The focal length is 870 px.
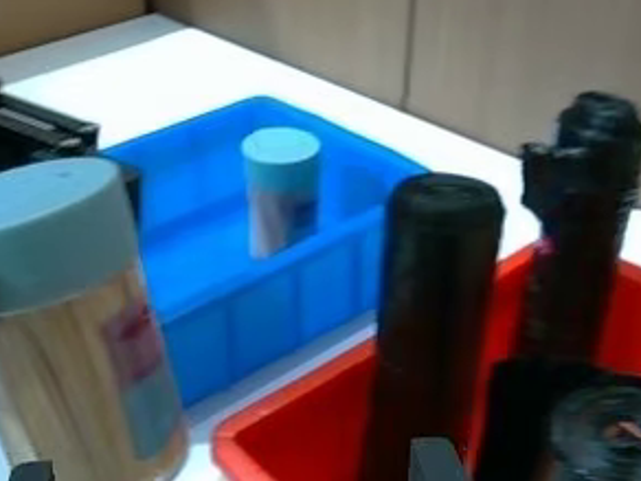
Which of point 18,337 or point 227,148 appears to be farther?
point 227,148

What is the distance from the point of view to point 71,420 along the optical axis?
0.197 metres

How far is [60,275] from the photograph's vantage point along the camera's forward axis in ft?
0.604

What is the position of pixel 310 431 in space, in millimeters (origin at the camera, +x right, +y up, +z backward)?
(-5, -84, -387)

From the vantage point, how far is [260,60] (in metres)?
0.888

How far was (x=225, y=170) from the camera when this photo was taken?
2.066ft

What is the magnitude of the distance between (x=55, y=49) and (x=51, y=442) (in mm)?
782

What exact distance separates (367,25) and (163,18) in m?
0.312

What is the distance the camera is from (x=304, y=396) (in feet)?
1.223

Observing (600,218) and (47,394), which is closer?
(47,394)

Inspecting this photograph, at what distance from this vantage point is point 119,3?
96.8cm

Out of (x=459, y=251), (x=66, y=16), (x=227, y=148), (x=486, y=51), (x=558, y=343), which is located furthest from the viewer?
(x=66, y=16)

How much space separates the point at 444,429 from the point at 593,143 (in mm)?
144

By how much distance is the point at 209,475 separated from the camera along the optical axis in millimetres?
424

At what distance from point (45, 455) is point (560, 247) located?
293mm

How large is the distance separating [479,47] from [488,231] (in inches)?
16.23

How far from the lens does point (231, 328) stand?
45.5 cm

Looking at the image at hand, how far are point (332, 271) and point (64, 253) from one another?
1.049ft

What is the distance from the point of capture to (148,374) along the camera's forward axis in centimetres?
20.8

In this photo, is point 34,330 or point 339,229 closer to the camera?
point 34,330

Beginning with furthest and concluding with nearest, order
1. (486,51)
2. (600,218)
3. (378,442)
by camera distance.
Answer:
(486,51) > (600,218) > (378,442)

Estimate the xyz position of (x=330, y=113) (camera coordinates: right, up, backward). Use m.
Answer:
(0.007, 0.116, -0.787)

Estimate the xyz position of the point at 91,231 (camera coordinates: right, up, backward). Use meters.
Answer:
(-0.051, 0.002, -0.187)
